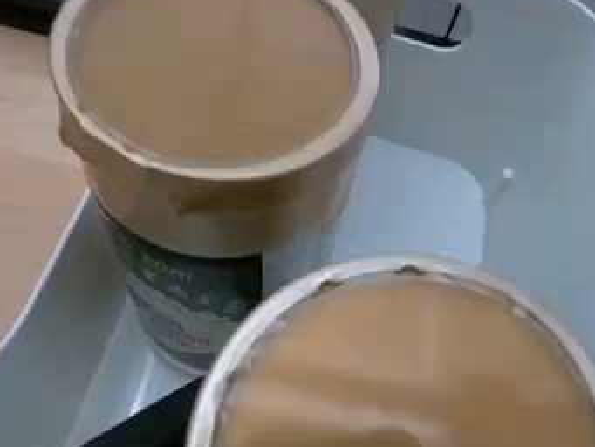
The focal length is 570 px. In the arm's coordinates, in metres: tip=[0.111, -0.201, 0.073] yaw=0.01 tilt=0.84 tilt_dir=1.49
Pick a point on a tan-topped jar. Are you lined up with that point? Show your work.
Tan-topped jar: pixel (407, 440)
Where the gripper would land if lowered straight down: (378, 396)
Offset right in the image ~ -0.002 m
Offset up in the image ~ -0.016 m
Image right, in the arm's axes = (cos(yaw), sin(yaw)) = (cos(0.01), sin(0.01)) = (1.000, 0.010)
Image up, in the arm's axes = (-sin(yaw), cos(yaw)) = (-0.010, 1.000)
Move = offset right * image right + offset up * image up = -0.002 * (1.000, 0.010) + (-0.016) * (-0.010, 1.000) = (-0.002, -0.016) m
Goal = tip + move = (0.111, -0.201) + (-0.002, -0.016) = (0.109, -0.217) m
Length of the move = sqrt((-0.002)**2 + (-0.016)**2) = 0.016 m
Lined up (within 0.02 m)? 0.016 < 0.02, so yes
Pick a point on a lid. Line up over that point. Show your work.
Lid: pixel (288, 385)
Where the gripper would land if lowered straight down: (378, 396)
Offset right in the image ~ -0.018 m
Offset up in the image ~ -0.008 m
Image right, in the arm's axes = (cos(yaw), sin(yaw)) = (cos(0.01), sin(0.01)) = (1.000, 0.010)
Image up, in the arm's axes = (-sin(yaw), cos(yaw)) = (-0.010, 1.000)
Move = offset right * image right + offset up * image up = -0.018 * (1.000, 0.010) + (-0.008) * (-0.010, 1.000) = (-0.018, -0.008) m
Goal = tip + move = (0.111, -0.201) + (-0.018, -0.008) = (0.093, -0.209) m
Length of the move = sqrt((-0.018)**2 + (-0.008)**2) = 0.01970 m
Lined up to begin with (within 0.02 m)? 0.01970 < 0.02, so yes
